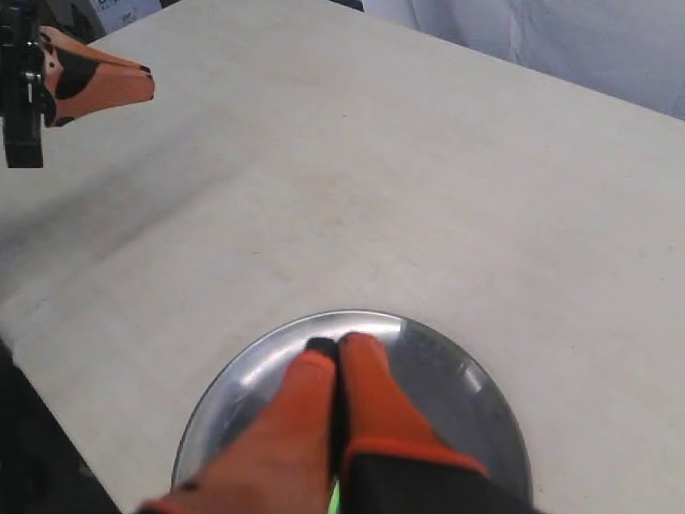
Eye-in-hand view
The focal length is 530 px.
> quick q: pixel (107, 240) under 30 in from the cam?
yes
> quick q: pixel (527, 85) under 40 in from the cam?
yes
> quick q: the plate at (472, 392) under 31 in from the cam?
yes
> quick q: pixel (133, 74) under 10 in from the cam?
no
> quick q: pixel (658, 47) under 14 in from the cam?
no
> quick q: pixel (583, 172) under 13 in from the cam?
no
